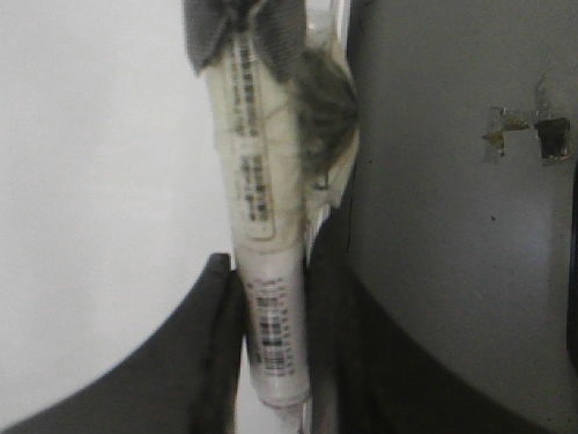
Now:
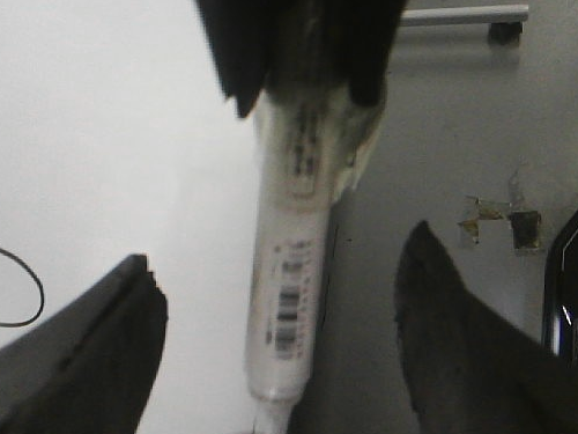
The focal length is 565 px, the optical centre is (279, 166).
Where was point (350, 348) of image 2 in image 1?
[376, 268]
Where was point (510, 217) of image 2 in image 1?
[537, 125]
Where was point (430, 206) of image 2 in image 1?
[453, 120]
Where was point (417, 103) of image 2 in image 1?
[435, 10]
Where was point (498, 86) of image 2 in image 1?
out of view
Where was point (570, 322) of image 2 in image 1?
out of view
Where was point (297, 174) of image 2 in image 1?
moved
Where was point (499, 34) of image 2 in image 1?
out of view
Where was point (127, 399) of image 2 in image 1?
on the gripper
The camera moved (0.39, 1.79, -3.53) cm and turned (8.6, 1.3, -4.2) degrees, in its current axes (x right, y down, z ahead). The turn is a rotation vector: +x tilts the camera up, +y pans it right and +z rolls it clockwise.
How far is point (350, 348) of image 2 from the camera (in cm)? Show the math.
Same point in image 1: (376, 268)
Lens distortion: small
Without the rotation = (376, 268) rotated by (-8.6, -1.3, 4.2) degrees = (355, 365)
Shift in y = 365 - 348 = 17 px
Pixels from centre = 365 - 166 = 199 px
Depth = (focal length × move down - pixels from centre × move ahead) / shift = (565 × 1.79 - 199 × (-3.53)) / 17 = (1011.35 - (-702.47)) / 17 = 1713.82 / 17 = 100.8 cm
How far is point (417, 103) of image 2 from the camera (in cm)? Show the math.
Same point in image 1: (435, 10)
Lens distortion: small
Without the rotation = (435, 10) rotated by (-8.6, -1.3, 4.2) degrees = (425, 110)
Shift in x = 425 - 417 = 8 px, too small to triangulate
Estimated depth ≈ 112.5 cm
